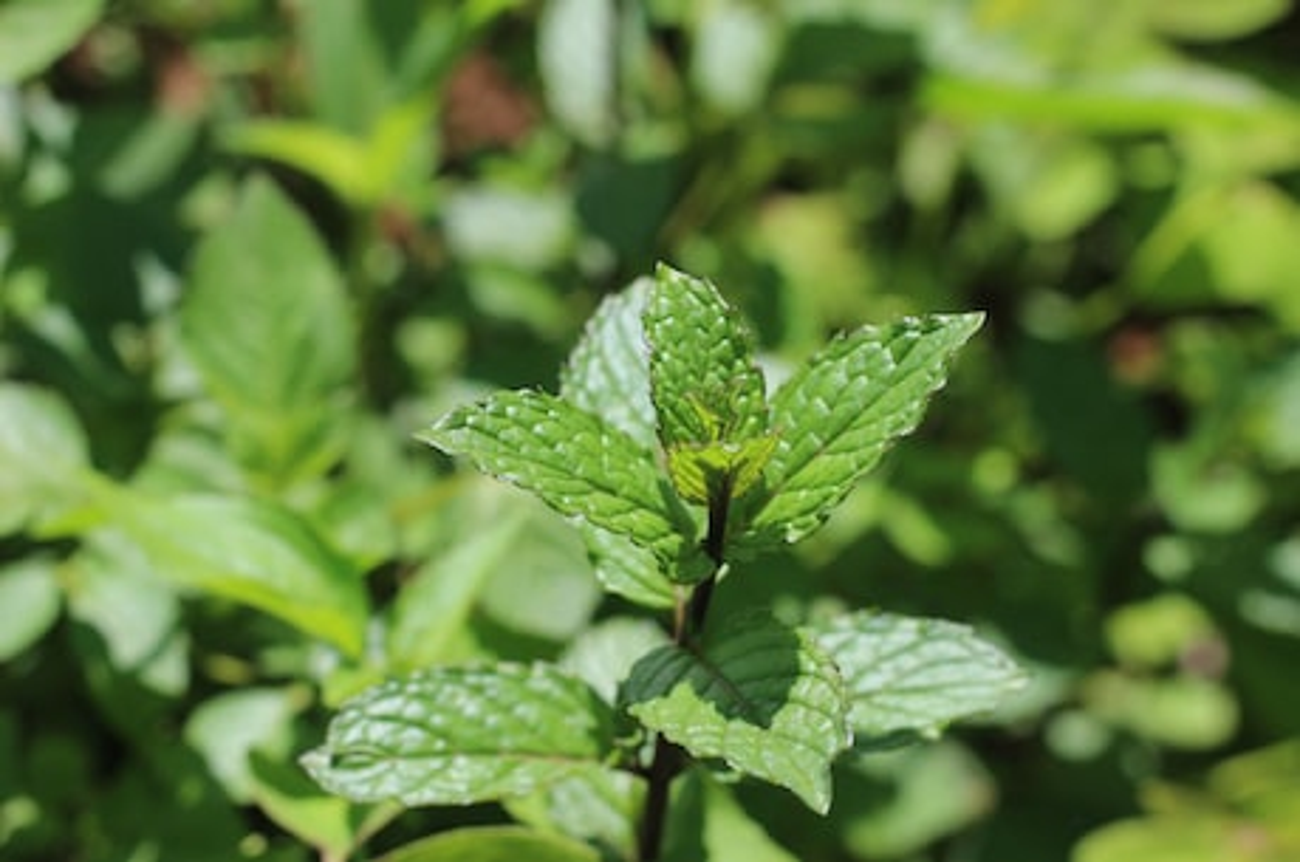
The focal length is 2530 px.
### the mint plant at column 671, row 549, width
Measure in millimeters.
81 millimeters

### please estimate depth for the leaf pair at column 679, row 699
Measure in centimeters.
29.8 centimeters

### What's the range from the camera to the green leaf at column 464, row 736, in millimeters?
311 millimeters

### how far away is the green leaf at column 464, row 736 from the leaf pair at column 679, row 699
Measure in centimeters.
3.0 centimeters

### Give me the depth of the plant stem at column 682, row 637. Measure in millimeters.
315 millimeters

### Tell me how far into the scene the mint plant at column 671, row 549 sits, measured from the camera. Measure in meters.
0.299 meters

